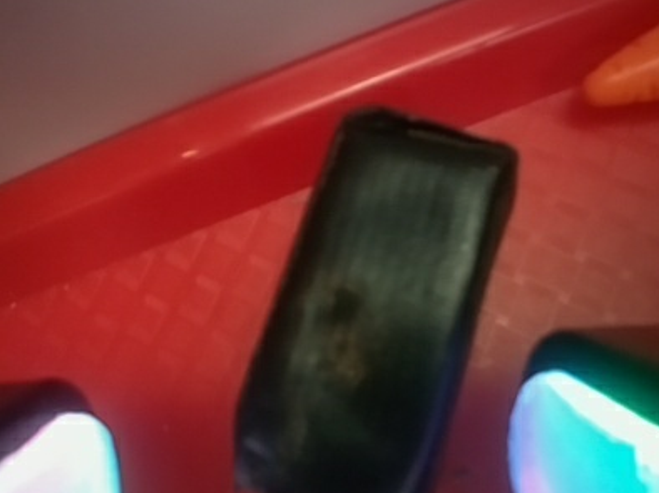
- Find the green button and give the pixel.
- The camera can't see the green button from here.
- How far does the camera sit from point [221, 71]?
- Roughly 10.0 cm.
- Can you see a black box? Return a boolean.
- True
